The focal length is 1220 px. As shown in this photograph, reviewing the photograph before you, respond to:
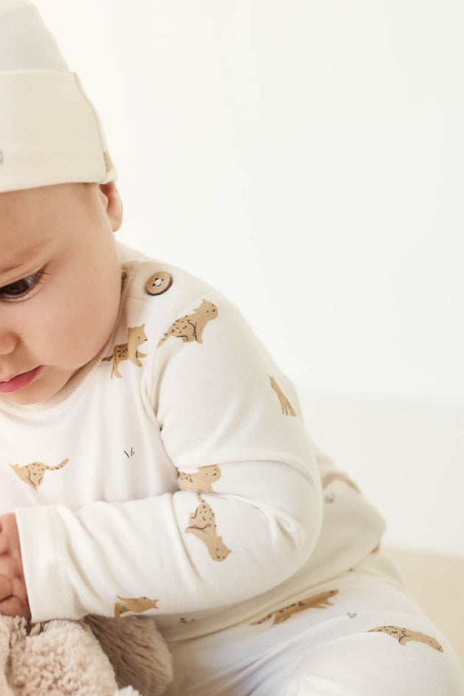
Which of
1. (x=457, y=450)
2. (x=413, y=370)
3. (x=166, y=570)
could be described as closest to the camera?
(x=166, y=570)

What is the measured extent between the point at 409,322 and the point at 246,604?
170cm

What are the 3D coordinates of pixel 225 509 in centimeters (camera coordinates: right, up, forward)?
(0, -10, 75)

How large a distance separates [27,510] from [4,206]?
188 millimetres

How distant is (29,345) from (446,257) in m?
1.79

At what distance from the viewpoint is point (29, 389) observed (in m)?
0.79

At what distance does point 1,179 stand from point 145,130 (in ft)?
6.73

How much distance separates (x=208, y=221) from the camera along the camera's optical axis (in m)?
2.66

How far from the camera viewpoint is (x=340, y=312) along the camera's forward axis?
2531mm

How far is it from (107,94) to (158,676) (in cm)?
212

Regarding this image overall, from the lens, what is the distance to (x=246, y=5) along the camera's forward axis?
2564 mm

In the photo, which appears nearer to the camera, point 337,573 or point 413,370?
point 337,573

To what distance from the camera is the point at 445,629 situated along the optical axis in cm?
112

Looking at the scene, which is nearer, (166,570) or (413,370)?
(166,570)

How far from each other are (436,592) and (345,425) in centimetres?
94

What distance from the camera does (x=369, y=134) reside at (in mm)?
2483

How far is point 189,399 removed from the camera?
2.53ft

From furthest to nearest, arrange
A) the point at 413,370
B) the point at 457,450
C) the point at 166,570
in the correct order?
1. the point at 413,370
2. the point at 457,450
3. the point at 166,570

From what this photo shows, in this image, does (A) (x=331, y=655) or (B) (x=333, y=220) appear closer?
(A) (x=331, y=655)

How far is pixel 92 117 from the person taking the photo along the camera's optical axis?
0.79 meters

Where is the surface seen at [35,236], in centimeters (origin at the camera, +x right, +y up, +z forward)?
(-11, 7, 71)

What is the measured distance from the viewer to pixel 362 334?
251cm

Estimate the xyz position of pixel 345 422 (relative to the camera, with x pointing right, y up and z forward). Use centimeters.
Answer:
(20, -13, 219)
